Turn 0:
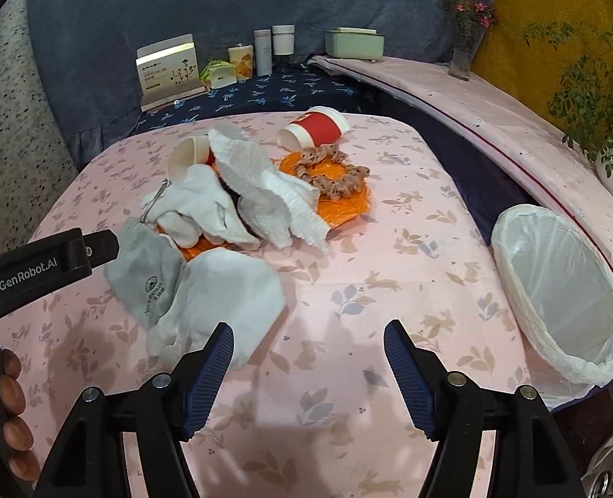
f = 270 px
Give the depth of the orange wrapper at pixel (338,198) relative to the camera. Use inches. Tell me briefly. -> 9.9 inches from the camera.
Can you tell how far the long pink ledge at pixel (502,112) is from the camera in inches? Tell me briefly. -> Its depth is about 20.4 inches.
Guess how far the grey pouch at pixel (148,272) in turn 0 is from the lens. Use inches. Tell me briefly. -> Roughly 7.5 inches from the viewpoint.
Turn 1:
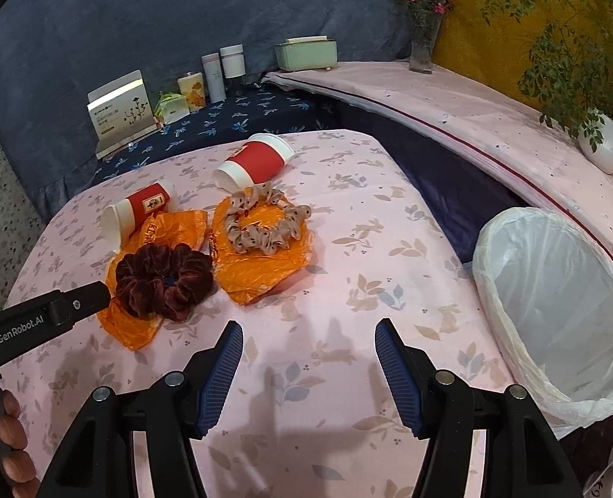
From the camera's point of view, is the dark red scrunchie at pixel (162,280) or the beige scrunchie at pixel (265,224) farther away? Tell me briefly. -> The beige scrunchie is deeper.
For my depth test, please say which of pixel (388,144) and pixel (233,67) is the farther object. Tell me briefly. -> Pixel (233,67) lies farther out.
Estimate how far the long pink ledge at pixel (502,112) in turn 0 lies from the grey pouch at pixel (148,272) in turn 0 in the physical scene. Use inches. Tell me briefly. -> Just about 33.1 inches.
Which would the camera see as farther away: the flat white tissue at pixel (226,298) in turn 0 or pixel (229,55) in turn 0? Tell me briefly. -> Pixel (229,55) in turn 0 lies farther out.
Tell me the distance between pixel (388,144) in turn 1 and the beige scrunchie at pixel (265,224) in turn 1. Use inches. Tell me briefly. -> It's about 22.4 inches.
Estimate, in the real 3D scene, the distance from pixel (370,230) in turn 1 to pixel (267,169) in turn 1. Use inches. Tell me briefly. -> Somewhere around 5.8 inches.
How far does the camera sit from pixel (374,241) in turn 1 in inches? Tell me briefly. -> Close to 9.4 inches.
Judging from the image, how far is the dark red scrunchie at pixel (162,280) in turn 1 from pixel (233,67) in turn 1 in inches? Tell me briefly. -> I get 35.0 inches.
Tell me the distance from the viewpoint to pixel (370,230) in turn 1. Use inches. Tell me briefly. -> Maybe 9.8 inches.
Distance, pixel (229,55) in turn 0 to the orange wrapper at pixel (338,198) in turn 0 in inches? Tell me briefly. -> roughly 34.6 inches
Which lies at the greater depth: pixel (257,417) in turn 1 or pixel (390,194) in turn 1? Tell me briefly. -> Pixel (390,194) in turn 1 is farther.
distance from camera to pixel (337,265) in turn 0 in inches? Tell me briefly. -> Roughly 8.9 inches from the viewpoint.
